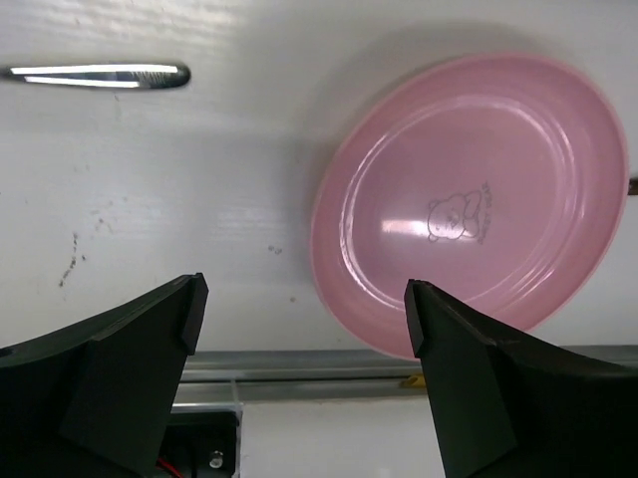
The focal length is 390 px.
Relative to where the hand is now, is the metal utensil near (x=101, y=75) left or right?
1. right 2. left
2
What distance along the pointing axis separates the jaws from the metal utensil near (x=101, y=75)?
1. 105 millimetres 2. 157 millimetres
1
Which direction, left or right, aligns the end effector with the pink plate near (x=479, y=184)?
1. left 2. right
2
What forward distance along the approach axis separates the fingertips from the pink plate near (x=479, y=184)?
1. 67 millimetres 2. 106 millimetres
2
